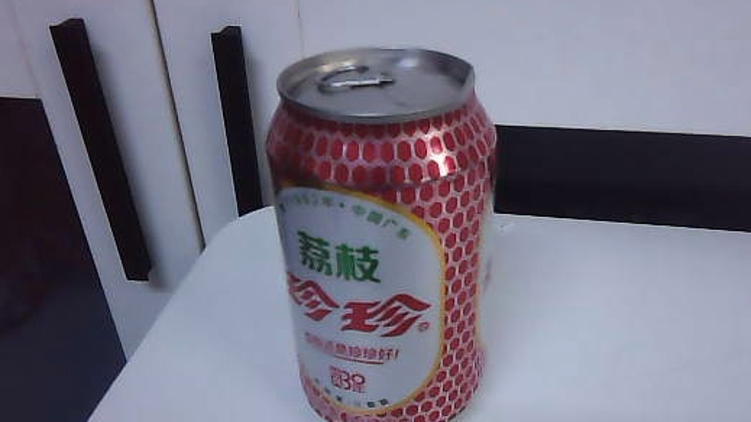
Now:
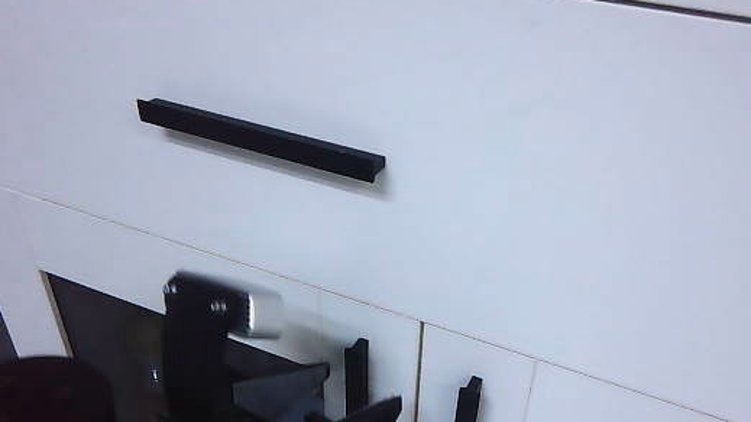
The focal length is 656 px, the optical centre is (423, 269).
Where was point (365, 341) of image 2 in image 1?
[79, 22]
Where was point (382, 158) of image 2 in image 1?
out of view
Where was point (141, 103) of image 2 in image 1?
out of view
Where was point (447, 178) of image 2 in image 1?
out of view
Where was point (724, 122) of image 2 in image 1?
out of view
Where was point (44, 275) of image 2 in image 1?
out of view
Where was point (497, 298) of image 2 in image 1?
out of view
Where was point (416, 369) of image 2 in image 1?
[156, 43]
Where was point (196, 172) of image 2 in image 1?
out of view
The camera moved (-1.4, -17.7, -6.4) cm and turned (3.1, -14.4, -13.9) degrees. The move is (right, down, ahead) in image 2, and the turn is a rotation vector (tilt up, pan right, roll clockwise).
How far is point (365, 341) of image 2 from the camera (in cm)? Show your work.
In image 1: (79, 22)
Lens distortion: small
With the camera's turn undone = (79, 22) rotated by (-3.1, 14.4, 13.9) degrees = (328, 31)
Disparity in y = 31 - 341 = -310 px
Pixels from centre = 31 - 269 = -238 px
Depth = (focal length * move down - pixels from centre * move ahead) / disparity = (656 * (-17.7) - (-238) * (-6.4)) / (-310) = (-11611.2 - 1523.2) / (-310) = -13134.4 / (-310) = 42.4 cm
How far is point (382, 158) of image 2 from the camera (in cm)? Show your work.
In image 1: out of view, so can't triangulate
Depth by eye: about 33.6 cm
